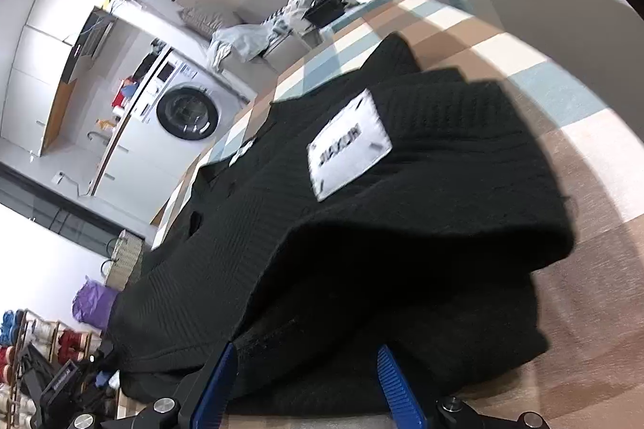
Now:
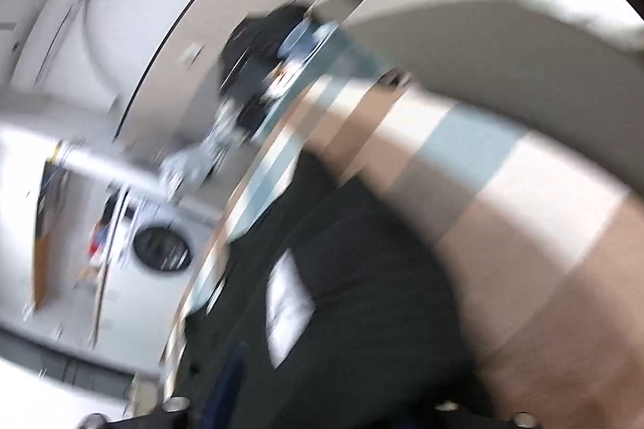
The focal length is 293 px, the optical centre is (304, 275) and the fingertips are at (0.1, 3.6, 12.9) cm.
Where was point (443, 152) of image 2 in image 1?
[531, 86]
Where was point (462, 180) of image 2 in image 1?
[543, 114]
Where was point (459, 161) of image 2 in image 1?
[544, 99]
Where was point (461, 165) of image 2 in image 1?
[546, 102]
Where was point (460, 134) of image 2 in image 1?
[551, 80]
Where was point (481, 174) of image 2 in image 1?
[562, 116]
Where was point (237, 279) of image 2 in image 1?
[271, 138]
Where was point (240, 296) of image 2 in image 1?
[270, 151]
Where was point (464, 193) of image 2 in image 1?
[542, 124]
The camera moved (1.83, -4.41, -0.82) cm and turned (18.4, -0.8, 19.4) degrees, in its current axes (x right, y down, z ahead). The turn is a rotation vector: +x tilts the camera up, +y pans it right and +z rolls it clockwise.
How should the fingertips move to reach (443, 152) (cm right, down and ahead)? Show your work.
Match in image 1: (531, 86)
Lens distortion: too large to triangulate
Depth by eye ≈ 16.2 cm
Right of the camera ≈ 9.0 cm
Down from the camera ≈ -7.9 cm
Offset = (right, down, depth) − fingertips = (9.0, -7.9, 16.2) − (0.1, 3.6, 12.9) = (8.9, -11.5, 3.3) cm
Would closing now pinch that exact spot? no
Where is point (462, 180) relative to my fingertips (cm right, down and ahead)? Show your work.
Match in image 1: (543, 114)
Lens distortion: too large to triangulate
Depth by eye ≈ 14.5 cm
Right of the camera ≈ 9.1 cm
Down from the camera ≈ -5.4 cm
Offset = (right, down, depth) − fingertips = (9.1, -5.4, 14.5) − (0.1, 3.6, 12.9) = (9.0, -9.0, 1.6) cm
Would closing now pinch that exact spot? no
